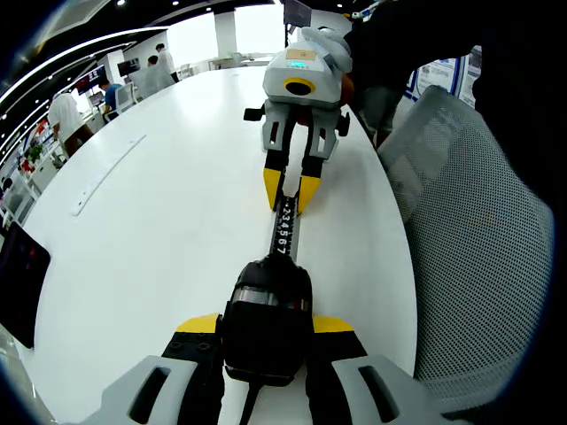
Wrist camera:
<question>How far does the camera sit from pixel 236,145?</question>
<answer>Somewhere near 0.314 m.</answer>
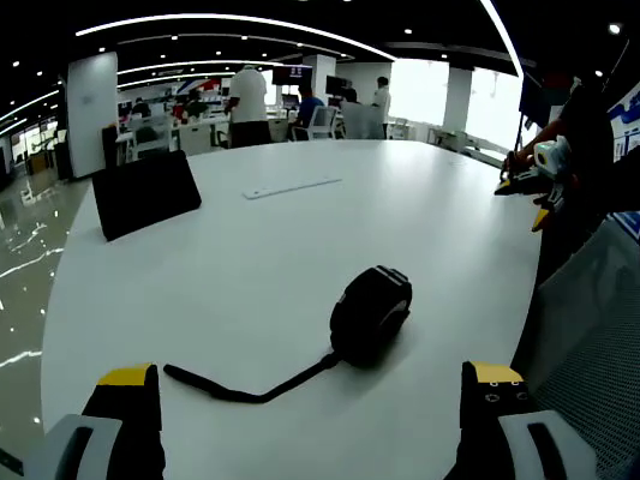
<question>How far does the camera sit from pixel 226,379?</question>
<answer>Somewhere near 0.202 m.</answer>
